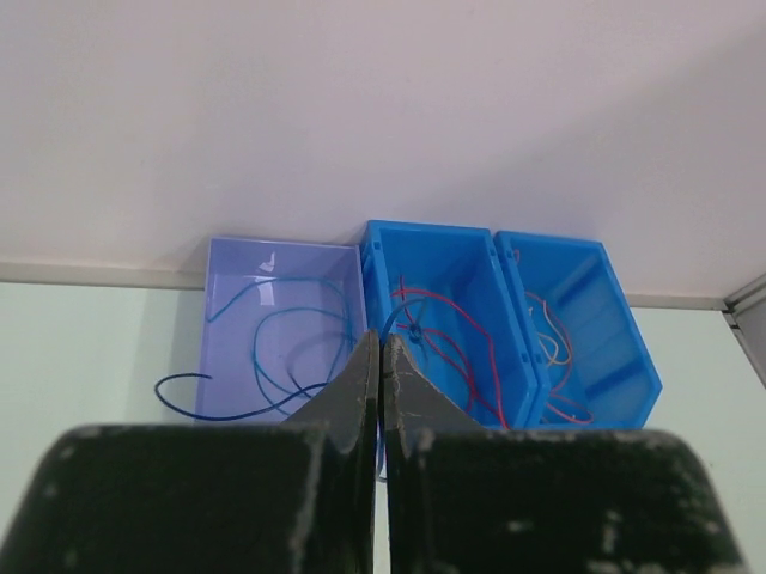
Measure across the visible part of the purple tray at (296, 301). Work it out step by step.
Real span ≈ 17.6 cm
Edge pixels: (278, 400), (290, 243)
Span in pixels = √((290 - 278)² + (400 - 243)²) = 157 px
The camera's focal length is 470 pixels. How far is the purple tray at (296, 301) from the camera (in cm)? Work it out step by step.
Depth = focal length × real span / span in pixels = 470 × 17.6 / 157 = 52.7 cm
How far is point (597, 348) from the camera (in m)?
0.593
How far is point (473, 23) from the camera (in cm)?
35.3
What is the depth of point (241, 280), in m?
0.564
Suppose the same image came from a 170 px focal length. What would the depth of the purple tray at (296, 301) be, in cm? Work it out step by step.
Depth = focal length × real span / span in pixels = 170 × 17.6 / 157 = 19.1 cm
